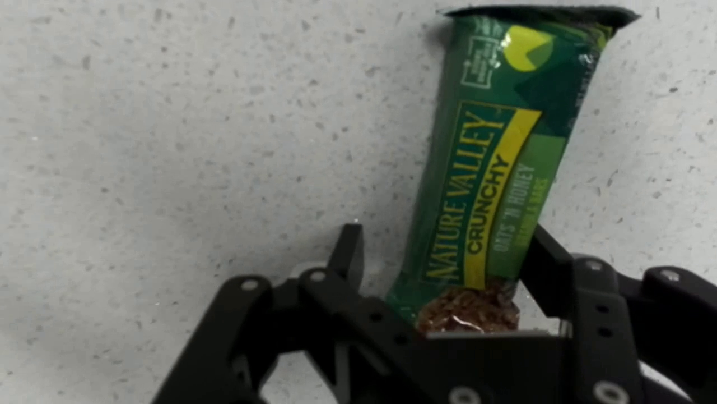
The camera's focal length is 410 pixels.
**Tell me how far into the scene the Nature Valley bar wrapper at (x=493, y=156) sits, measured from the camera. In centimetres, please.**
Approximately 12.8 centimetres.

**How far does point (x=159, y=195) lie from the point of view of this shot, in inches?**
It's 5.9 inches away.

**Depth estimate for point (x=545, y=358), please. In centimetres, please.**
I'd say 8.8 centimetres.

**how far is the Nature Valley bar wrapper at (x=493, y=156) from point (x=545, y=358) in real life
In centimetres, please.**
They're about 6.2 centimetres apart.

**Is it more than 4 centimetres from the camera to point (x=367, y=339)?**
yes

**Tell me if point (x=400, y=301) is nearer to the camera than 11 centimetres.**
no

